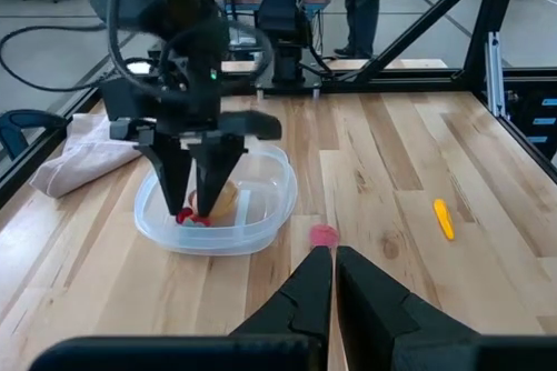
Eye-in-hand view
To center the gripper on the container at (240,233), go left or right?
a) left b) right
a
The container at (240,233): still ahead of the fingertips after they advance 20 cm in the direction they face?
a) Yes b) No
a
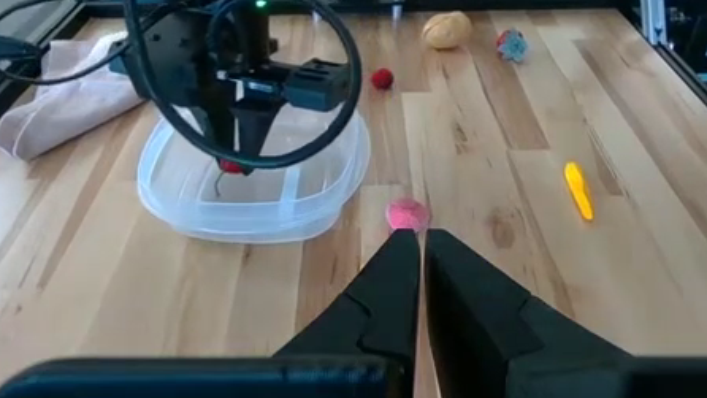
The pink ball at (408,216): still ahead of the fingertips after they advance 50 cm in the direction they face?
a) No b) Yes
a
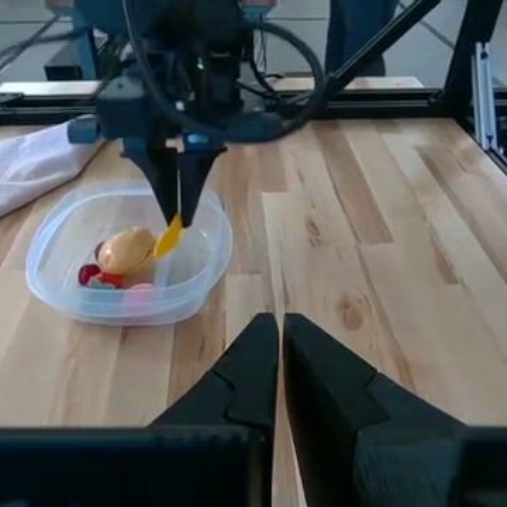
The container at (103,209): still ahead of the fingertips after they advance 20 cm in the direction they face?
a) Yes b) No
a
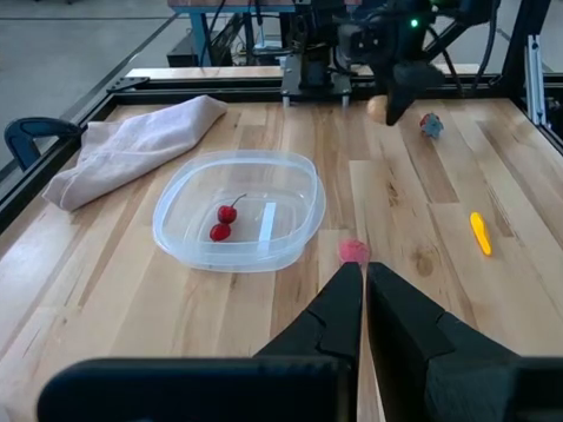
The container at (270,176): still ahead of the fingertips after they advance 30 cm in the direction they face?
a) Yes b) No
a
